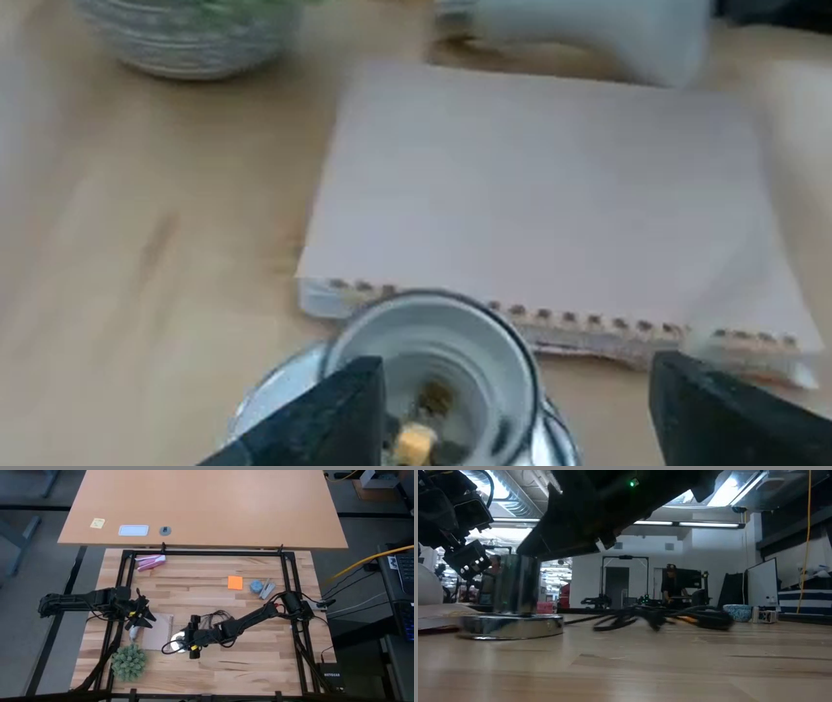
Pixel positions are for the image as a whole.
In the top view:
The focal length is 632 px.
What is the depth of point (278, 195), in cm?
22.4
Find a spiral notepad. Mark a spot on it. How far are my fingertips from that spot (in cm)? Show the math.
Where the fingertips would meet: at (517, 392), depth ≈ 10.9 cm
Spiral notepad: at (559, 199), depth ≈ 24.5 cm
Forward = object depth − fingertip depth = 24.5 − 10.9 = 13.6 cm
Right of the fingertips ≈ 2.9 cm
Down from the fingertips ≈ -5.2 cm
Distance = √(forward² + right² + down²) = √(13.6² + 2.9² + (-5.2)²) = 14.8 cm
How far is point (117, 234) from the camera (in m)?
0.202
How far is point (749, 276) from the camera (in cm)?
23.7
